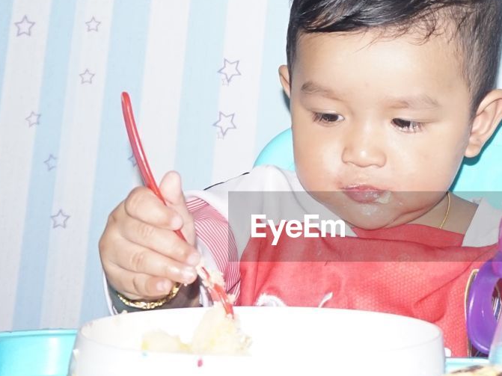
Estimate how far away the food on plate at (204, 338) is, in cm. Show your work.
Edge pixels: (141, 341), (250, 341)
Real span ≈ 7.7 cm
Span in pixels = 250 - 141 = 109 px
Focal length ≈ 880 px
Depth = focal length * real span / span in pixels = 880 * 7.7 / 109 = 62.2 cm
